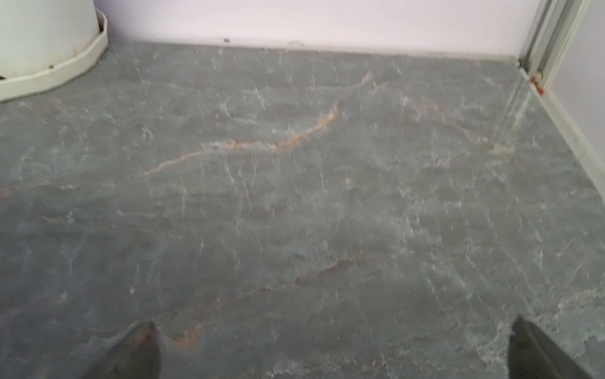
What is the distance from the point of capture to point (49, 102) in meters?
0.386

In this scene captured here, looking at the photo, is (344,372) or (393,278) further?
(393,278)

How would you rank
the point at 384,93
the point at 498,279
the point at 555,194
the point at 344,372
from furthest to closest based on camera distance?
the point at 384,93 > the point at 555,194 > the point at 498,279 > the point at 344,372

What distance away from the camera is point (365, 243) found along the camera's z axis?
292 mm

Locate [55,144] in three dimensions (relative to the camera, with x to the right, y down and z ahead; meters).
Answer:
(-0.208, -0.038, 0.353)

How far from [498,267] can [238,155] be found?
0.215m

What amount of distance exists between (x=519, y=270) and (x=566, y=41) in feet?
1.000

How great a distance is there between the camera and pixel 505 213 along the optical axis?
0.308 metres

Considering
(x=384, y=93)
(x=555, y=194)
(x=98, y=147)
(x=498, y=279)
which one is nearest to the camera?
(x=498, y=279)

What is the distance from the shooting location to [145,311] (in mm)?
262

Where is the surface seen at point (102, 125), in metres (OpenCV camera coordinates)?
(-0.178, -0.056, 0.369)

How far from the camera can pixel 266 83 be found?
41.3cm

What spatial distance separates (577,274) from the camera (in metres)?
0.274

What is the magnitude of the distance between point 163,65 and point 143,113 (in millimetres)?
73

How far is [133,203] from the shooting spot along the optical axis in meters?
0.314

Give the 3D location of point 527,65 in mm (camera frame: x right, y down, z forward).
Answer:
(292, -149, 483)

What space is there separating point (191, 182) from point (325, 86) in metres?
0.169

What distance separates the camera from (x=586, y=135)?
359mm

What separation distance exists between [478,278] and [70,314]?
0.837 ft

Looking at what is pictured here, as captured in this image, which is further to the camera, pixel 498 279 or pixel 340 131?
pixel 340 131

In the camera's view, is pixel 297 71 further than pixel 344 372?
Yes

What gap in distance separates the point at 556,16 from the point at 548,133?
0.166 metres

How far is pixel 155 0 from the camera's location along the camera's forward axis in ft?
1.484
